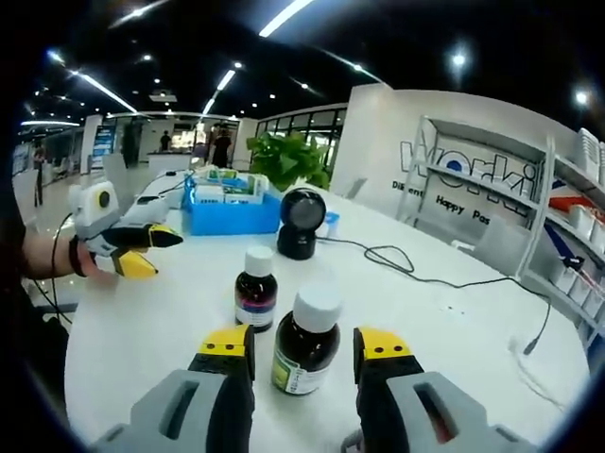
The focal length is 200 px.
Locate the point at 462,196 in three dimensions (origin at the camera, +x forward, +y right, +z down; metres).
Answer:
(1.893, 1.839, -0.440)

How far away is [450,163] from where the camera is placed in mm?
1979

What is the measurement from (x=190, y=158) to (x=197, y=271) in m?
4.703

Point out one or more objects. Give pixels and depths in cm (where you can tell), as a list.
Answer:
- cable (417, 277)
- green-labelled bottle (303, 341): 11.5 cm

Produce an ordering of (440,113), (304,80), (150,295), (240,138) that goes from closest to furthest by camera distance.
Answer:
(150,295) < (440,113) < (304,80) < (240,138)

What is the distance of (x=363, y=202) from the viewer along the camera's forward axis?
10.416 feet

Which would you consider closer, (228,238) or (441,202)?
(228,238)

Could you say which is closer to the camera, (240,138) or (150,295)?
(150,295)

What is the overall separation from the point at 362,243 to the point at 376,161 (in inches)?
108.72

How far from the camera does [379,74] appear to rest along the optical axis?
7.528 feet

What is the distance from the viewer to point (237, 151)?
5894 mm

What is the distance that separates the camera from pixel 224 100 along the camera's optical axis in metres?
4.800

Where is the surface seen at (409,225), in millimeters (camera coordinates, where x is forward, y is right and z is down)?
(2434, 1309, -104)

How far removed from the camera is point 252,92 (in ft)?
13.825

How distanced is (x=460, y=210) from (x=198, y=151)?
6.341 m

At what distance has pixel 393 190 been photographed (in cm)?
273.3

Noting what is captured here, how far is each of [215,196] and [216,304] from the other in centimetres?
29.8

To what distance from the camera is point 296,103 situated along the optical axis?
15.331 feet
